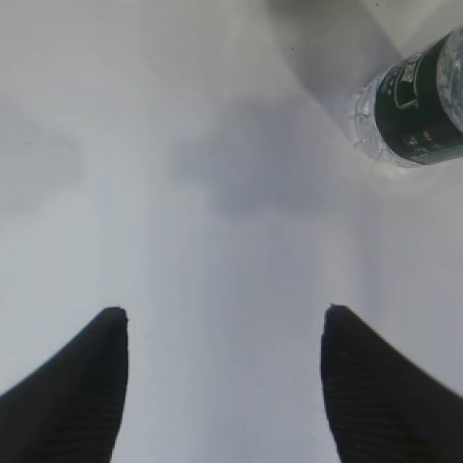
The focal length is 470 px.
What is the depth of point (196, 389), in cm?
25.4
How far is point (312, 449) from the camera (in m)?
0.266
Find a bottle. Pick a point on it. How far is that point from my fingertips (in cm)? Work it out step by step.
Where the fingertips would meet: pixel (226, 341), depth ≈ 12.0 cm
Bottle: pixel (449, 103), depth ≈ 19.3 cm
Ahead = object depth − fingertip depth = 19.3 − 12.0 = 7.3 cm
Right of the fingertips ≈ 9.1 cm
Down from the fingertips ≈ -7.7 cm
Distance = √(ahead² + right² + down²) = √(7.3² + 9.1² + (-7.7)²) = 14.0 cm
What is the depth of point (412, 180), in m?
0.279
